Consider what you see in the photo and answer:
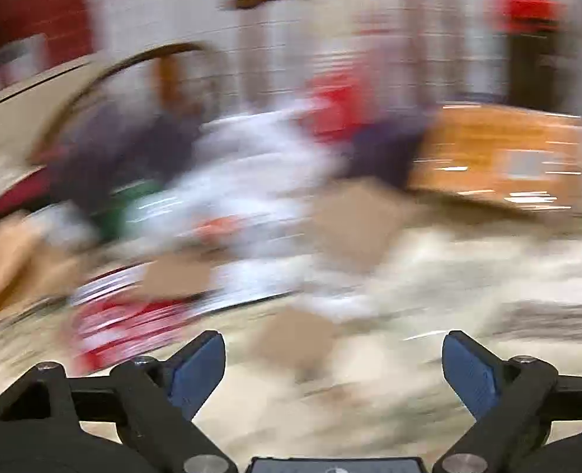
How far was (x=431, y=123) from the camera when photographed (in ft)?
1.15

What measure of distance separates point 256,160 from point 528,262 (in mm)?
228

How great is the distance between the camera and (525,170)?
0.867ft

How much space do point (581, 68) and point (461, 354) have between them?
127.0cm

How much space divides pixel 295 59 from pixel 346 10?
1.02m

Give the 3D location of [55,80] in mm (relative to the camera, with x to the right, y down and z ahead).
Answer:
(-825, -525, 1294)

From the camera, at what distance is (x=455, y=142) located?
31.1cm

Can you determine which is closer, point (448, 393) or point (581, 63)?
point (448, 393)

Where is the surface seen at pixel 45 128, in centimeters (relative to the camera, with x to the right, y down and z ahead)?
(-82.5, -34.9, 126.7)

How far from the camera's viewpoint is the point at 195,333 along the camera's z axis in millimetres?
266

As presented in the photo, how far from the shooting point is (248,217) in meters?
0.32

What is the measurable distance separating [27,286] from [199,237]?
0.523 ft

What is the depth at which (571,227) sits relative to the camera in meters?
0.28

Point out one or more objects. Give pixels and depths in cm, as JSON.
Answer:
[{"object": "orange box", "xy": [500, 157], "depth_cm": 28.2}, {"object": "red packet", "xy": [123, 322], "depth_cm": 27.1}]

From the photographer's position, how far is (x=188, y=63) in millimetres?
1376

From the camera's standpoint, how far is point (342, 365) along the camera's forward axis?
0.22 m

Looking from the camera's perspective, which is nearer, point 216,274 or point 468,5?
point 216,274

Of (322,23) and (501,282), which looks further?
(322,23)
